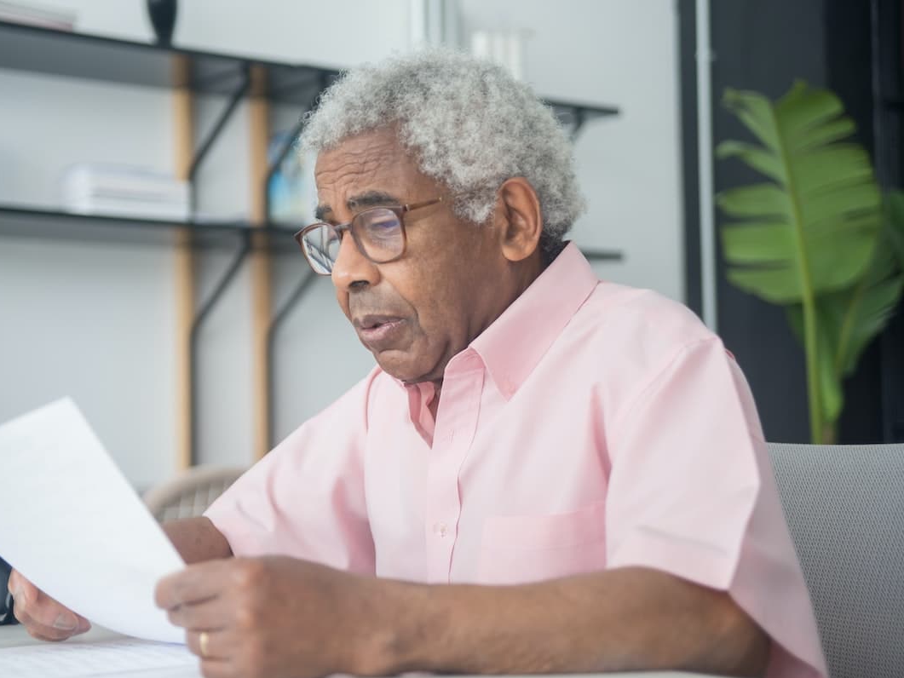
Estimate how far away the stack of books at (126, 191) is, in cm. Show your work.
Edges: (62, 186), (190, 197)
Physical size ≈ 29.6 cm
Apparent size = sqrt((190 - 62)^2 + (197 - 186)^2) = 128 px
Focal length ≈ 1270 px
Distance = focal length * physical size / apparent size = 1270 * 29.6 / 128 = 293.7 cm
